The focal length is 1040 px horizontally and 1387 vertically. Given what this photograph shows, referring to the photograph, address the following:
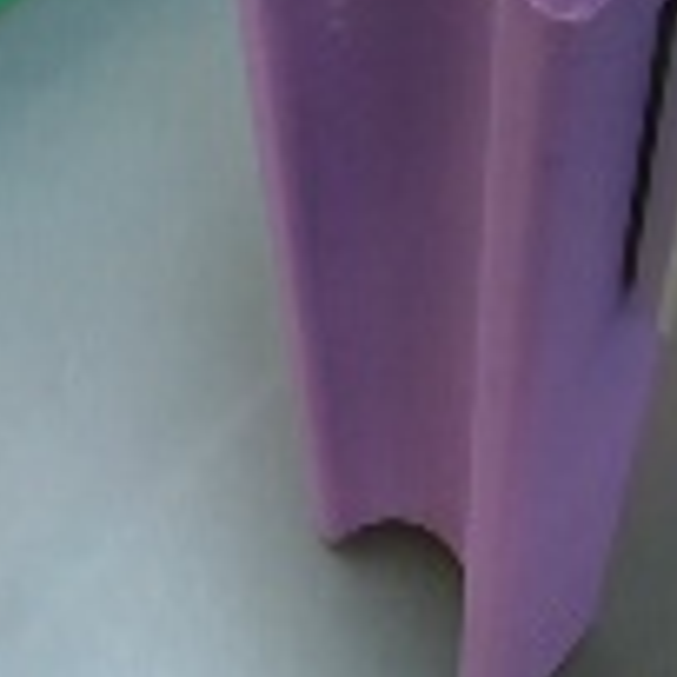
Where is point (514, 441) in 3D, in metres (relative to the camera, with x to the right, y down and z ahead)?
(0.024, 0.011, 0.140)

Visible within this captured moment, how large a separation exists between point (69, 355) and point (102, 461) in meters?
0.026

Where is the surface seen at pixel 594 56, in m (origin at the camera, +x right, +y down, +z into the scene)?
(0.025, -0.021, 0.098)

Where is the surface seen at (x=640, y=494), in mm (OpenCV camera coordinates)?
(72, 28, 241)

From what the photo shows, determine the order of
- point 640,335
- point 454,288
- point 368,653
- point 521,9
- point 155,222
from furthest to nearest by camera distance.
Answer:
point 155,222
point 368,653
point 454,288
point 640,335
point 521,9

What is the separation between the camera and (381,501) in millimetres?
227

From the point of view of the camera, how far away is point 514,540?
157mm

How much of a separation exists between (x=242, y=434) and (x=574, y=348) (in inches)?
5.33

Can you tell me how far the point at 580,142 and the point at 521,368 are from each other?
3.0cm

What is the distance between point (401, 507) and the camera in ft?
0.751

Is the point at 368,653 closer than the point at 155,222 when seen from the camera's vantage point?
Yes

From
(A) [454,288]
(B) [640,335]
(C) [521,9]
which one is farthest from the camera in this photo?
(A) [454,288]

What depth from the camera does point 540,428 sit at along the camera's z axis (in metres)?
0.139

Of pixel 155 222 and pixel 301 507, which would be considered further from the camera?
pixel 155 222

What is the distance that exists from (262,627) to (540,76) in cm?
15.5

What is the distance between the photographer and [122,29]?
316 mm

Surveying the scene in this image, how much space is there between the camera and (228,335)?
0.267 m

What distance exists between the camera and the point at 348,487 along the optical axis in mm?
222

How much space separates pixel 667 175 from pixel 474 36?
3.6cm

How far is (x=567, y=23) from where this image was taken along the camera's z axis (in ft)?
0.309

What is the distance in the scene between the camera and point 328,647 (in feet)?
0.758

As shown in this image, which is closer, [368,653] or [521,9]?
[521,9]

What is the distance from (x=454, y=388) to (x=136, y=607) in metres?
0.088
